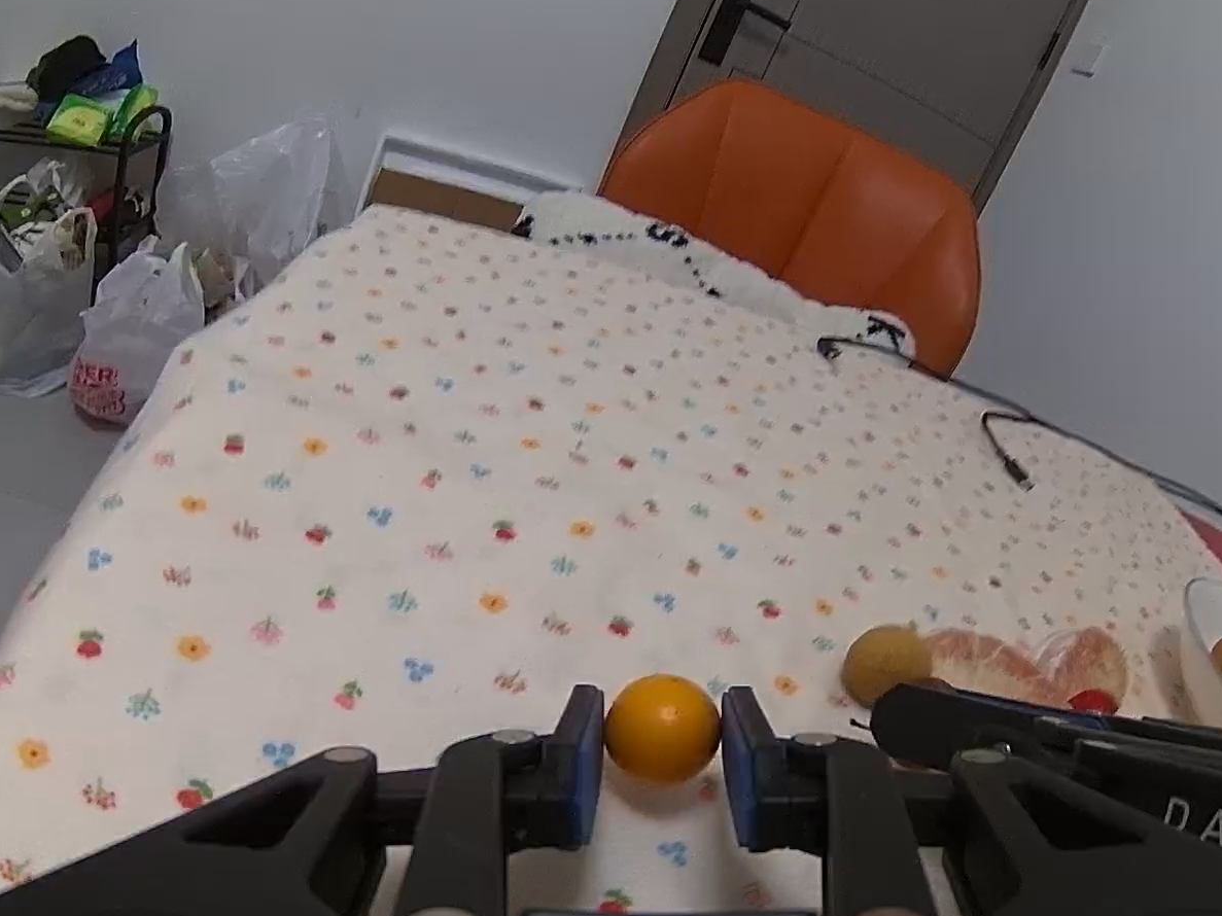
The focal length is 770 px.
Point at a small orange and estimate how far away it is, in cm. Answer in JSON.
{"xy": [662, 728], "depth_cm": 14.3}
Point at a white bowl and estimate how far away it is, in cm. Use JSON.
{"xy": [1202, 650], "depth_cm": 28.5}
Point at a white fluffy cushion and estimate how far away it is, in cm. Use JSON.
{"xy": [675, 249], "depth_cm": 81.5}
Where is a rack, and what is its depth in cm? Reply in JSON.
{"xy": [139, 147], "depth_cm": 116.2}
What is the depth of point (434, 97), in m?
1.40
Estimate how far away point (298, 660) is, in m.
0.16
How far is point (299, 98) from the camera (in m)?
1.33
